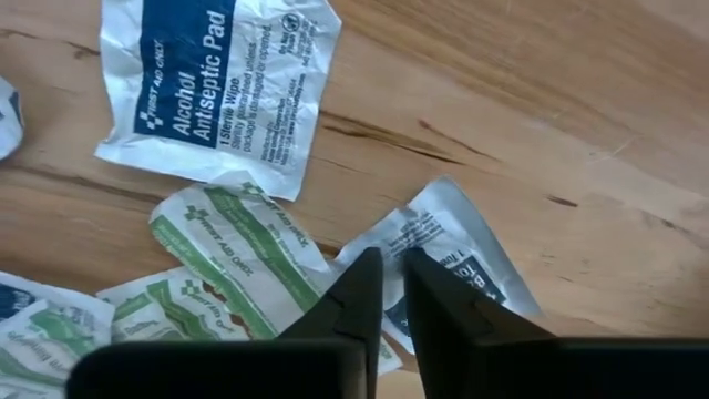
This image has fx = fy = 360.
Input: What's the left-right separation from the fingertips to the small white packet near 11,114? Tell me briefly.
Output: Just about 8.2 centimetres to the left.
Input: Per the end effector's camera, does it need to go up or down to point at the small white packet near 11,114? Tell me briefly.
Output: Should be up.
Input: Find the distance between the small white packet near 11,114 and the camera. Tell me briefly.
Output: Its depth is about 7.3 centimetres.
